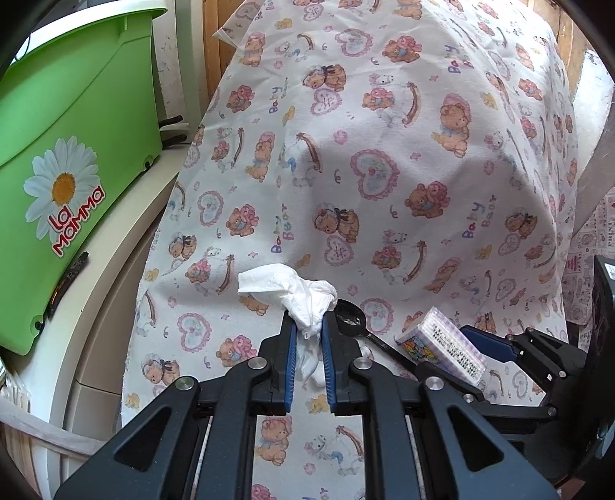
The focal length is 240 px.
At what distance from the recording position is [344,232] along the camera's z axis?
18.3cm

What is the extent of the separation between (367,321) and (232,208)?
0.162m

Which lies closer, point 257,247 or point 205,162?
point 257,247

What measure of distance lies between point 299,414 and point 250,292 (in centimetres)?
11.0

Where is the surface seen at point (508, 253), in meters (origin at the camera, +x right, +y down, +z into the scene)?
(0.192, -0.003, 0.162)

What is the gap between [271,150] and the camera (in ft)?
0.624

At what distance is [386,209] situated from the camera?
0.162 m

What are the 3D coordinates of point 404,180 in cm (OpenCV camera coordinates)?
(6.7, -5.2, 14.6)

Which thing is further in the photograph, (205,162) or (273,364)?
(205,162)

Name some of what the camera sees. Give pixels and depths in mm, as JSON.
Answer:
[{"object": "crumpled tissue", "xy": [292, 289], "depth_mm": 114}, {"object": "cloth", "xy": [384, 185], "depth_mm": 152}]

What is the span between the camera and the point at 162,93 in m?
0.294

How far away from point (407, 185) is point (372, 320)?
0.123 m

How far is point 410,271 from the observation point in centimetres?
18.5

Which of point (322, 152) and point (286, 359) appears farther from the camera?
point (322, 152)

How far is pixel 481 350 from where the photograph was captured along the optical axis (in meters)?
0.146

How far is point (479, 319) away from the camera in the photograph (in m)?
0.204

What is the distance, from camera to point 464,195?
0.138 meters
